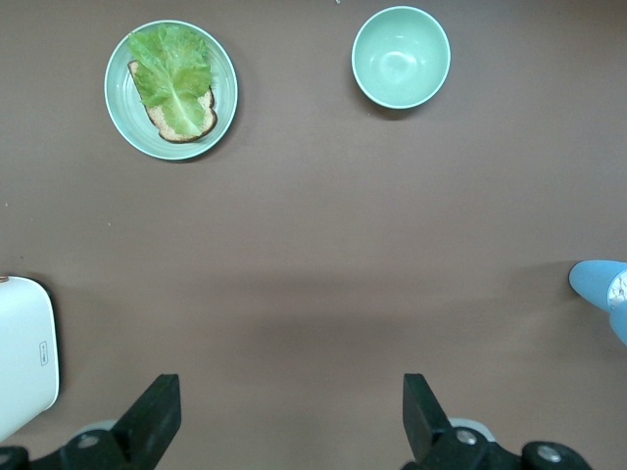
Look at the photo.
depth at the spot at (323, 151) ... 58.6 centimeters.
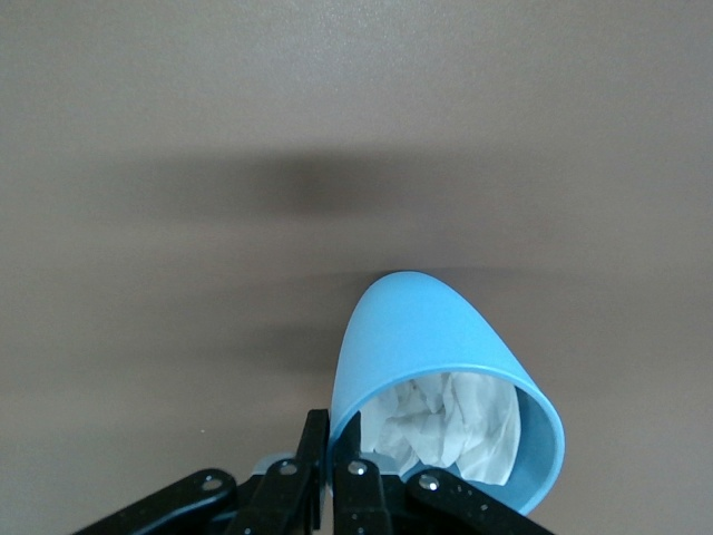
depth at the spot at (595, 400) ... 26.3 centimeters.
